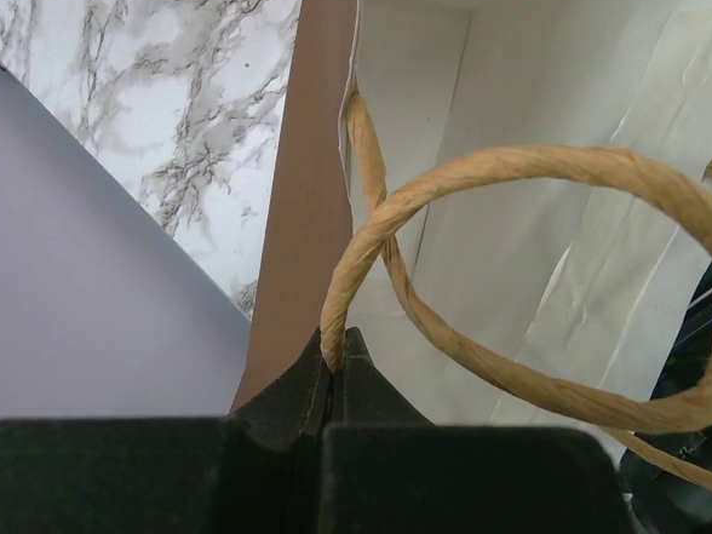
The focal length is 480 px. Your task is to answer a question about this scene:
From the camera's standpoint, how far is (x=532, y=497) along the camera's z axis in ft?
0.10

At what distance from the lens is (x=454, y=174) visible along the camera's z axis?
0.09 metres

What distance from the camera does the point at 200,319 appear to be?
0.48 meters

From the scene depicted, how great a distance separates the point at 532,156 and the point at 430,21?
0.922ft

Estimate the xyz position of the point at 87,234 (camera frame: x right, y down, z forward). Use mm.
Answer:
(-275, -33, 486)

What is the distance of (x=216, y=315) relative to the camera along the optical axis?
1.601ft

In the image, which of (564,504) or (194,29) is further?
(194,29)

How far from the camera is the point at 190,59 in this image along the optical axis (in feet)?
1.43

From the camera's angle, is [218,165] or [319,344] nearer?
[319,344]

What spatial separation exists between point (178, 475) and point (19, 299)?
17.89 inches

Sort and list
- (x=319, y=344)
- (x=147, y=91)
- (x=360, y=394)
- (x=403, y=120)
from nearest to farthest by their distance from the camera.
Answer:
(x=360, y=394) < (x=319, y=344) < (x=403, y=120) < (x=147, y=91)

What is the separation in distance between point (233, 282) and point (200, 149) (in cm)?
13.2

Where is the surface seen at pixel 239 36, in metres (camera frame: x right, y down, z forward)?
(-0.100, -0.197, 0.409)

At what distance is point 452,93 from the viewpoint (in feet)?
1.13

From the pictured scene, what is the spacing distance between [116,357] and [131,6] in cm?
32.5

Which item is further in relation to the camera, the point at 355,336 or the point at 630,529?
the point at 355,336

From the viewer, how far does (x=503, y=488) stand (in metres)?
0.03

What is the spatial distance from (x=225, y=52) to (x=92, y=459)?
445 mm

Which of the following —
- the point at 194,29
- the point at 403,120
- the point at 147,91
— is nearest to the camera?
the point at 403,120

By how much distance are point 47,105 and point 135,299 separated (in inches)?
9.75

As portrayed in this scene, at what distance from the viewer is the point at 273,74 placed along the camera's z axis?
1.330 feet

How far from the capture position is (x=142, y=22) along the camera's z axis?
44.6cm

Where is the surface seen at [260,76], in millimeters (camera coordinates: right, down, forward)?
(-82, -163, 410)
